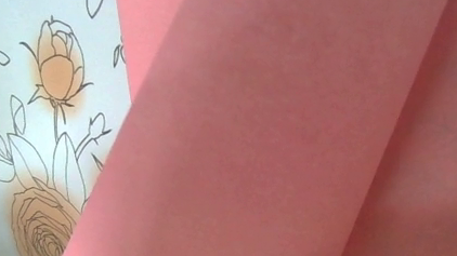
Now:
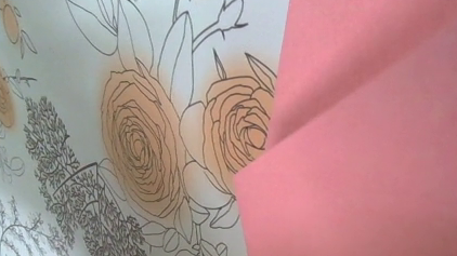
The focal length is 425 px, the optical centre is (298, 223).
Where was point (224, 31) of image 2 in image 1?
[96, 139]
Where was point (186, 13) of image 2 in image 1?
[65, 133]
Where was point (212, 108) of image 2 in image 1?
hidden
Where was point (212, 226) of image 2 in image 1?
out of view
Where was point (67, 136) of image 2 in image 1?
out of view
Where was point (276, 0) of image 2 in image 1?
[125, 109]
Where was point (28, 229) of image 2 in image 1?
out of view
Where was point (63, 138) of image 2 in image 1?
out of view
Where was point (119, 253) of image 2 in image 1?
out of view
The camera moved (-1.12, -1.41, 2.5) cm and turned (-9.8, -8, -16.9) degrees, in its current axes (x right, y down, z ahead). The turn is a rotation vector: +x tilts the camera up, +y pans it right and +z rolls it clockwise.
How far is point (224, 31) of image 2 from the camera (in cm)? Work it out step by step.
Match in image 1: (96, 139)
Lens distortion: small
Without the rotation = (96, 139) rotated by (9.8, 8, 16.9) degrees = (198, 19)
Shift in x = 198 - 224 = -26 px
Pixels from centre = 198 - 298 = -100 px
Depth = (focal length * move right - pixels from centre * move ahead) / shift = (425 * (-1.12) - (-100) * 2.5) / (-26) = (-476 - (-250)) / (-26) = -226 / (-26) = 8.7 cm
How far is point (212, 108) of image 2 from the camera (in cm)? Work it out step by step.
Match in image 1: hidden, so can't triangulate
Estimated depth: about 8.7 cm
